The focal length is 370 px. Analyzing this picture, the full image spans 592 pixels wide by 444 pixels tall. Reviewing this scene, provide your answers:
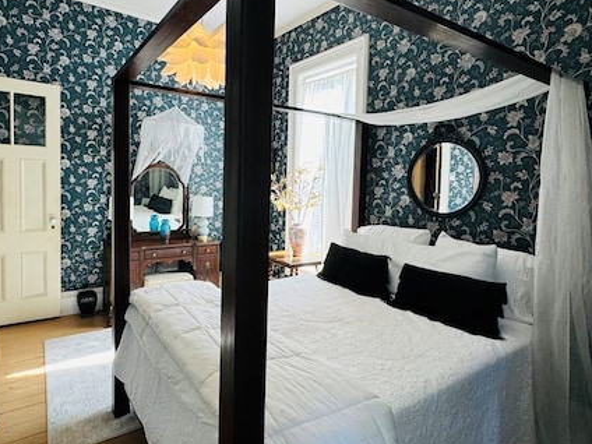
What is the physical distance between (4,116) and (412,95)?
11.5 ft

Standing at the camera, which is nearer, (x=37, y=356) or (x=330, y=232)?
(x=37, y=356)

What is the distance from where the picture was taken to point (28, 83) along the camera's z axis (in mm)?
3063

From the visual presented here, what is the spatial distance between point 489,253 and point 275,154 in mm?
2688

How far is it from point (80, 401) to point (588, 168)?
3.09 metres

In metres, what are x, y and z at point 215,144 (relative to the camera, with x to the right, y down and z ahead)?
(-0.98, -0.94, 4.35)

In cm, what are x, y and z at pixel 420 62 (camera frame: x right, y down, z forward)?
(92, -121, 284)

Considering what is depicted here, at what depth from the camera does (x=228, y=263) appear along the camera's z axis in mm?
945

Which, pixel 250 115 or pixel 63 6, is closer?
pixel 250 115

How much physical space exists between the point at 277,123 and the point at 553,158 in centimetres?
287

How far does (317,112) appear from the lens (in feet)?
10.2

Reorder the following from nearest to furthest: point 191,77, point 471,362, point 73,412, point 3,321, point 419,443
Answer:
point 419,443 → point 471,362 → point 73,412 → point 191,77 → point 3,321

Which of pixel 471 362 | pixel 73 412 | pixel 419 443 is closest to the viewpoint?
pixel 419 443

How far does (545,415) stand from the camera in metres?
1.97

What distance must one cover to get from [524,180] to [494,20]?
1.05 meters

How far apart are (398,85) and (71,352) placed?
3361 mm

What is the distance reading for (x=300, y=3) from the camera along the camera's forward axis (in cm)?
353

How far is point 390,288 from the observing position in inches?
101

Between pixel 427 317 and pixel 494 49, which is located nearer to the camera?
pixel 494 49

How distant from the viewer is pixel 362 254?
267 centimetres

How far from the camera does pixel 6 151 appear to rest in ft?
9.97

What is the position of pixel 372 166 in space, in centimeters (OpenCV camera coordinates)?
(64, -49, 328)

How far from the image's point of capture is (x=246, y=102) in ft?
2.90
